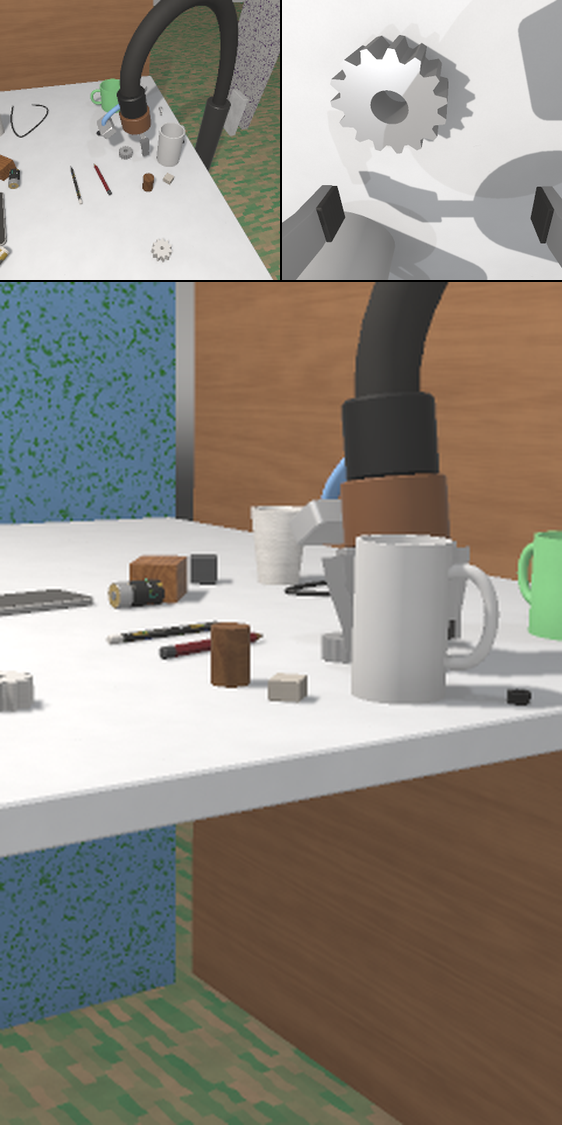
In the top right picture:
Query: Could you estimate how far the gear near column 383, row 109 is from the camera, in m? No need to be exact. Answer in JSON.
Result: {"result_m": 0.10}
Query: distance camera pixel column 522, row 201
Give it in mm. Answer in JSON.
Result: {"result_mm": 135}
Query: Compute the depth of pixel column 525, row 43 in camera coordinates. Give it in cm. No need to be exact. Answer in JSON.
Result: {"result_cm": 9}
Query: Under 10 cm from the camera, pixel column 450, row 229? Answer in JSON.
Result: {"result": false}
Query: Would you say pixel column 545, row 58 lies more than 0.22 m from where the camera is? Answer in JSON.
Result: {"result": false}
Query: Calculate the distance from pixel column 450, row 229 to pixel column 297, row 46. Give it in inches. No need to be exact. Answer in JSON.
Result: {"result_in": 5}
